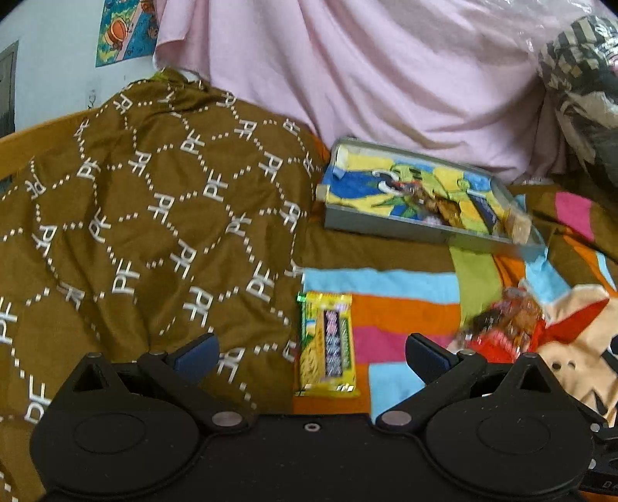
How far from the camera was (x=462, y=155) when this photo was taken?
0.512m

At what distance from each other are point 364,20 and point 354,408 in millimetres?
625

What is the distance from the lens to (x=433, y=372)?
0.105 meters

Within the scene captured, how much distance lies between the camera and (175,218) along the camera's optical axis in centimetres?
28.8

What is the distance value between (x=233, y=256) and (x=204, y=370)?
0.172 m

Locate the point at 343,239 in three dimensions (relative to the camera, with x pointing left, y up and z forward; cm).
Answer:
(-4.1, 3.6, 38.3)

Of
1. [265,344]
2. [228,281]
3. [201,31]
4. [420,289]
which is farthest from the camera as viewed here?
[201,31]

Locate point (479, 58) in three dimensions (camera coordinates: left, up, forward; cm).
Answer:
(-36.7, 45.6, 43.0)

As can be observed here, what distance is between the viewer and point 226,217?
31.9 centimetres

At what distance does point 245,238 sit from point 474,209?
0.406 metres

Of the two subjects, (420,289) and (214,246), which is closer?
(214,246)

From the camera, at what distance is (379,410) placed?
0.235 meters

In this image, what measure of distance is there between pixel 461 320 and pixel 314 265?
19.8 centimetres

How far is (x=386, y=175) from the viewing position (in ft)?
1.631

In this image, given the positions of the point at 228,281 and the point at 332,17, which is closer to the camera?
the point at 228,281

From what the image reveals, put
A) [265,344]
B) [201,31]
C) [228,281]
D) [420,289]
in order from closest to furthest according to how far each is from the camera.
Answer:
[265,344]
[228,281]
[420,289]
[201,31]

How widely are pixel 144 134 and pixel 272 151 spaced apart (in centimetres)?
17.2

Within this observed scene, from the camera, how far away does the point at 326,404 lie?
0.235m

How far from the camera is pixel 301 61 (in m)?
0.430

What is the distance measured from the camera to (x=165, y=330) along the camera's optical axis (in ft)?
0.755

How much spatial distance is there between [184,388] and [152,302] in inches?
7.63

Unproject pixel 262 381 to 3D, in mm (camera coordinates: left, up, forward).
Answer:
(41, -94, 222)

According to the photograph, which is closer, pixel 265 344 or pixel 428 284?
pixel 265 344
